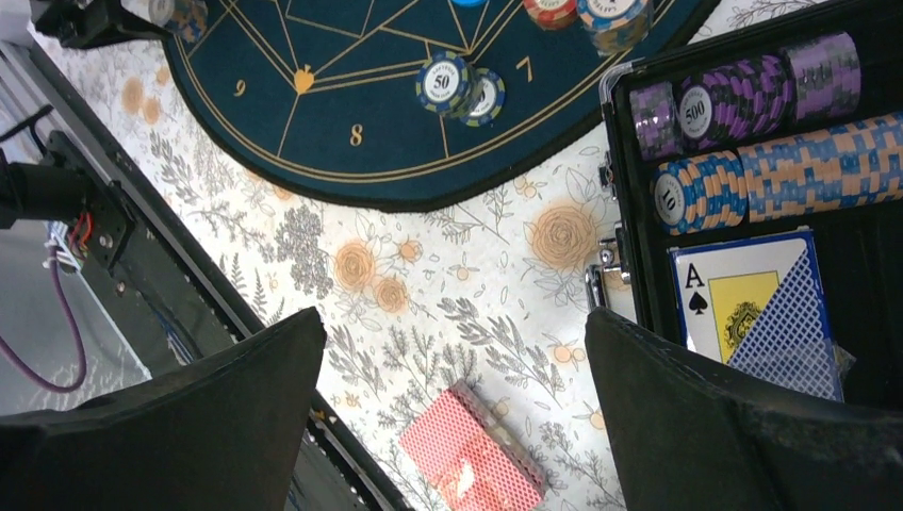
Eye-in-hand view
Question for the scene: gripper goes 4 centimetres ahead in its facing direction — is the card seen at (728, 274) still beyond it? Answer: yes
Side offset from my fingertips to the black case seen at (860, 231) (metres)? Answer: Best guess: 0.198 metres right.
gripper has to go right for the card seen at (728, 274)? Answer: yes
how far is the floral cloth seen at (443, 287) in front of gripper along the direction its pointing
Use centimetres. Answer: 12.3 centimetres ahead.
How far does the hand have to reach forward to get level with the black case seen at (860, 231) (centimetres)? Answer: The black case seen at (860, 231) is 7.1 centimetres ahead.
